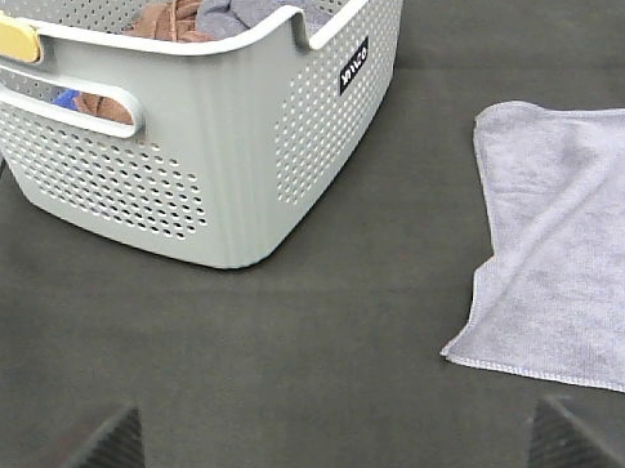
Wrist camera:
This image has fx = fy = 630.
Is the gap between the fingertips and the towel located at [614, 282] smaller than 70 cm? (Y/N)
Y

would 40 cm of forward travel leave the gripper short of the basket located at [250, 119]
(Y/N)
N

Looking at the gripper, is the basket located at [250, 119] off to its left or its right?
left

